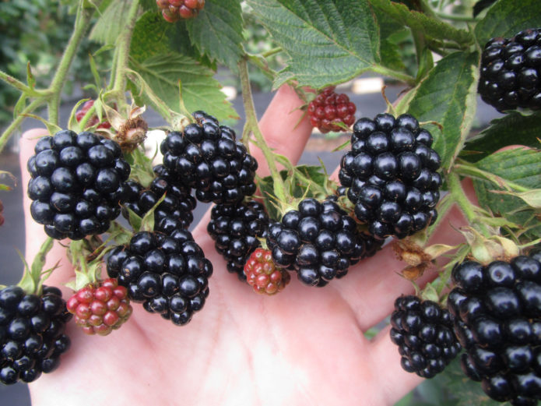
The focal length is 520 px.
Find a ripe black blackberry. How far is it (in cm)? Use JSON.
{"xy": [391, 174], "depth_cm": 10.8}
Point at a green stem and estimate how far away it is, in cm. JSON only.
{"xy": [257, 131], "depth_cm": 13.6}
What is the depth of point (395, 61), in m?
0.157
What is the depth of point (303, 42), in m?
0.135
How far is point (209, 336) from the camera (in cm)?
15.8
